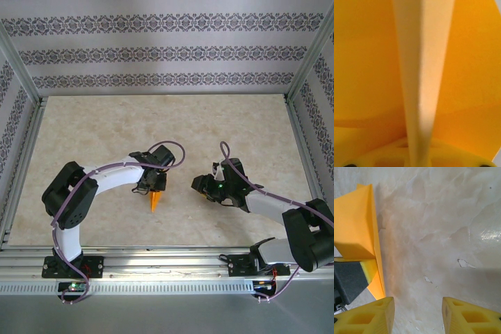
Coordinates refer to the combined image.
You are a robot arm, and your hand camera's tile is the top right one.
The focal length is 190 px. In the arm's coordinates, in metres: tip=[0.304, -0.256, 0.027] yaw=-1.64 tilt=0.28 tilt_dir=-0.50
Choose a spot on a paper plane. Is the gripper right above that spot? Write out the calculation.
Paper plane: at (474, 68)
Where the gripper would land: (415, 131)
Gap right in the image ≈ 0.017 m
Gap up in the image ≈ 0.041 m
Image right, in the arm's axes = (cos(yaw), sin(yaw)) = (cos(-1.64), sin(-1.64)) = (-0.069, -0.998)
Image up, in the arm's axes = (-sin(yaw), cos(yaw)) = (0.998, -0.069)
Move = gap right × image right + gap up × image up = 0.017 × (-0.069, -0.998) + 0.041 × (0.998, -0.069) = (0.040, -0.020) m
New position = tip + move = (0.304, -0.256) + (0.040, -0.020) = (0.344, -0.276) m
Distance to move = √(0.040² + (-0.020)²) = 0.045 m
Lined up (within 0.02 m)? 0.045 ≥ 0.02, so no
